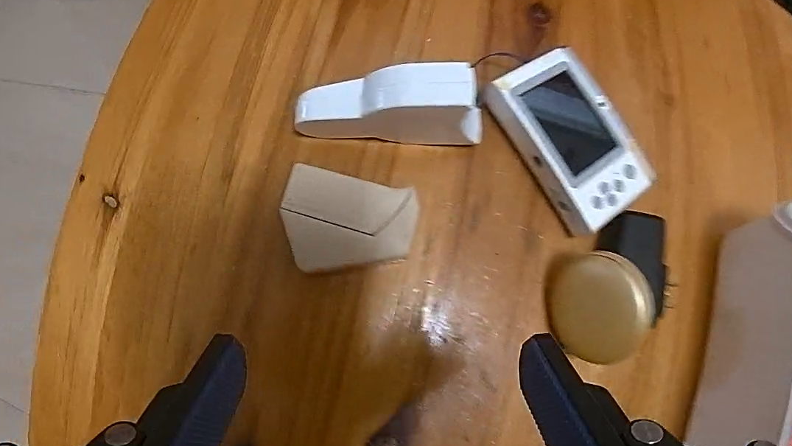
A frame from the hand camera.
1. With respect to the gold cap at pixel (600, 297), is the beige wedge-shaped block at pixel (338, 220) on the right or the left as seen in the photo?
Left
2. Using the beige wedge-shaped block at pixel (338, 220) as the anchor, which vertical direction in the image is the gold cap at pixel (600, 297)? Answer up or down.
Down
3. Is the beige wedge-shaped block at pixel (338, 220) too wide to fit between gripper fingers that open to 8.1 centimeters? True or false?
False
